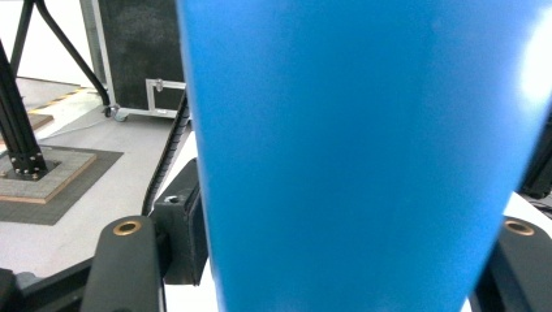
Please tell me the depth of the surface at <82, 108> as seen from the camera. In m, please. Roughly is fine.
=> 2.2 meters
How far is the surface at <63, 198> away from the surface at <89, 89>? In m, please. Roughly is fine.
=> 1.7 meters
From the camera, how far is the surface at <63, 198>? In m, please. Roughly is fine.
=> 1.3 meters
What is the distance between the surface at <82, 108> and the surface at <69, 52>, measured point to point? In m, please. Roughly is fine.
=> 0.4 meters
